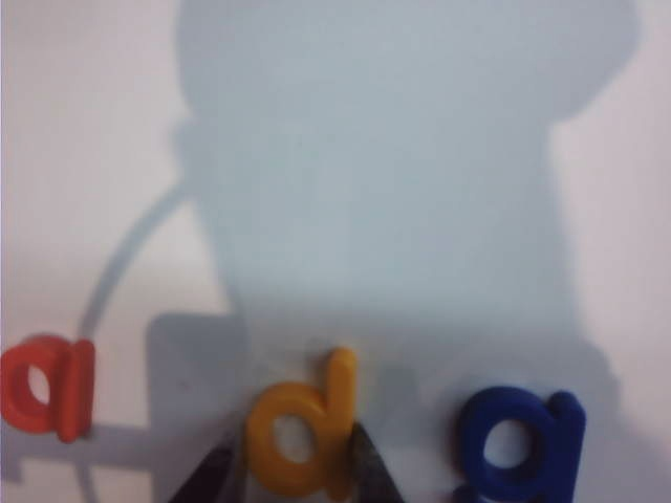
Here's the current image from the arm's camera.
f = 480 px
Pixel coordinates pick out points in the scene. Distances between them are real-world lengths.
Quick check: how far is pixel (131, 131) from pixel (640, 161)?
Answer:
I'd say 94 mm.
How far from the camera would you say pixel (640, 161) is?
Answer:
Roughly 84 mm from the viewpoint.
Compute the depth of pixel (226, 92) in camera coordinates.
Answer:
90 mm from the camera.
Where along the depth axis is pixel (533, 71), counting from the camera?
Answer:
Maybe 83 mm.
